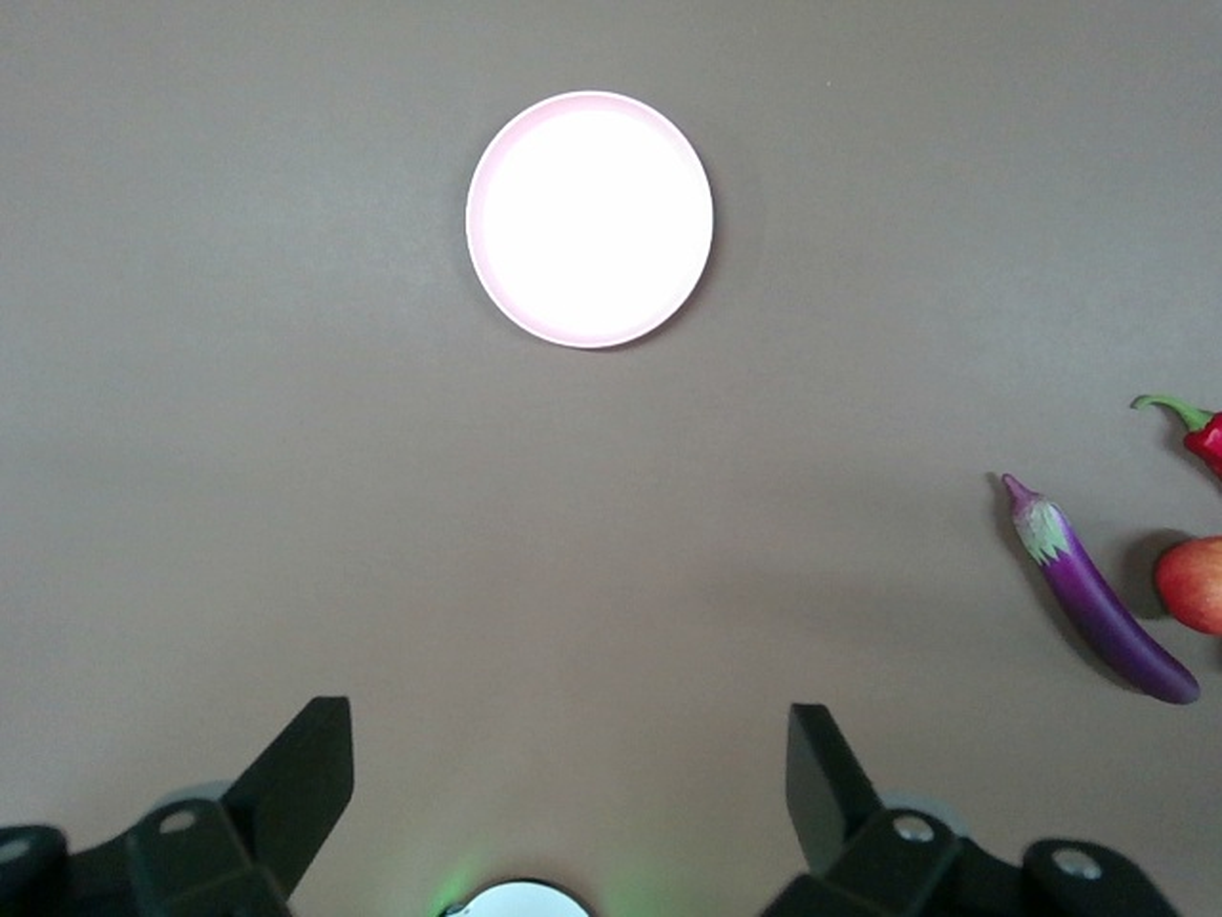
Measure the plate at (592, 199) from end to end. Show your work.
Physical span: about 19.8 cm
Edge pixels: (589, 92), (589, 346)
Span in pixels = 346 - 92 = 254 px
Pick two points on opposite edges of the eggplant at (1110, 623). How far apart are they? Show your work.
Physical span: about 21.4 cm
Edge pixels: (1011, 498), (1174, 703)
Span in pixels = sqrt((1174 - 1011)^2 + (703 - 498)^2) = 262 px
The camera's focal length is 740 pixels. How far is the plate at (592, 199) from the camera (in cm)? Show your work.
Distance = focal length * physical span / span in pixels = 740 * 19.8 / 254 = 57.7 cm
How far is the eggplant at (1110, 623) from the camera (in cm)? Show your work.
Distance = focal length * physical span / span in pixels = 740 * 21.4 / 262 = 60.4 cm
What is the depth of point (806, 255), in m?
0.61
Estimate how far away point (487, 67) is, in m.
0.60
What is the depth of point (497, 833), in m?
0.69
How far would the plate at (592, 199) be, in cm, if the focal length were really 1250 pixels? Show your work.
Distance = focal length * physical span / span in pixels = 1250 * 19.8 / 254 = 97.4 cm
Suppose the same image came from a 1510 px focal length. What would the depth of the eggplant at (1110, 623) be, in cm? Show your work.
Distance = focal length * physical span / span in pixels = 1510 * 21.4 / 262 = 123.3 cm
